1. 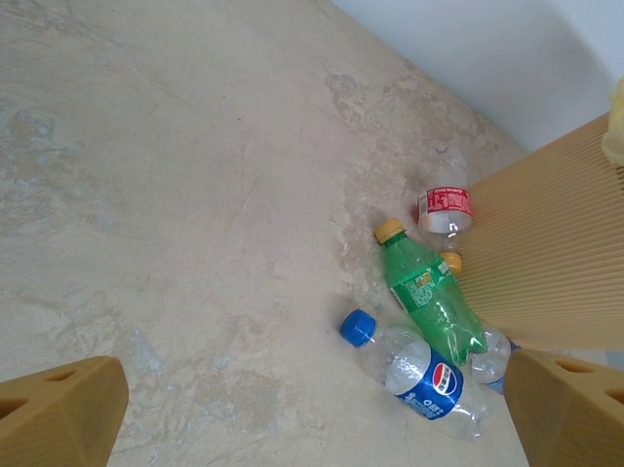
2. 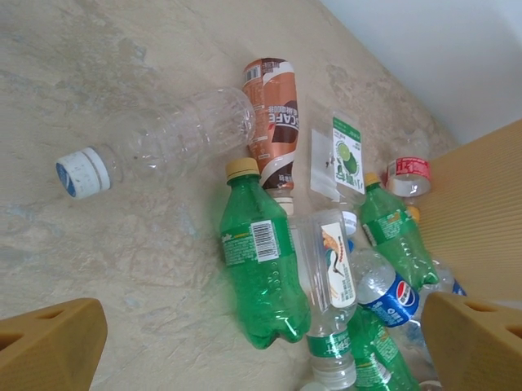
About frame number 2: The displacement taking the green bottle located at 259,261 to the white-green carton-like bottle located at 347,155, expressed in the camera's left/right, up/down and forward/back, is 4.3 inches right, 3.9 inches up and 5.6 inches forward.
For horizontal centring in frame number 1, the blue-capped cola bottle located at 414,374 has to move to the left.
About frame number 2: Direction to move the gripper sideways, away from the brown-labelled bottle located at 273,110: left.
